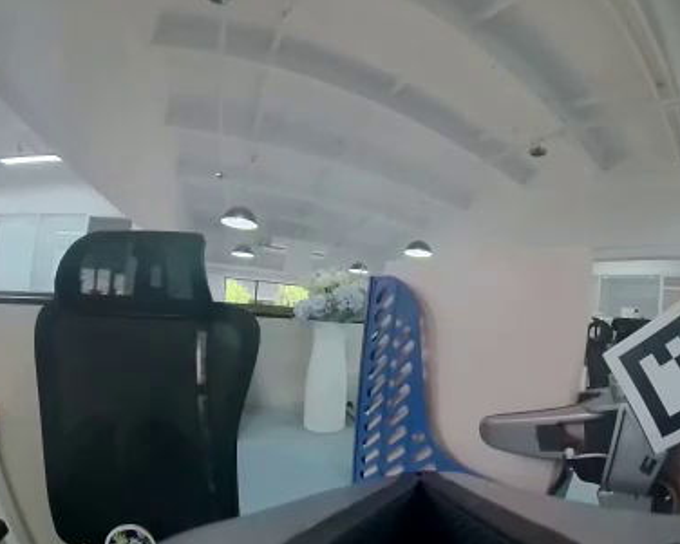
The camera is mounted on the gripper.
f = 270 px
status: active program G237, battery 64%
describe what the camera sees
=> An office-like room with a black mesh-back chair, a white vase of flowers, a blue perforated panel, hanging lamps and part of a robot or machine with a black-and-white marker on the right.
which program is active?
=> G237
How far is pixel x=228, y=243 to the point @ x=386, y=380? No need to be exact.
=> about 6.4 m
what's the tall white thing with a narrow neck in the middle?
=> a vase
Which is closest to the camera between pixel x=534, y=100 and the point @ x=386, y=380?
=> the point @ x=386, y=380
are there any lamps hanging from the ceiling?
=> Yes, several dome-shaped lamps are hanging from it.
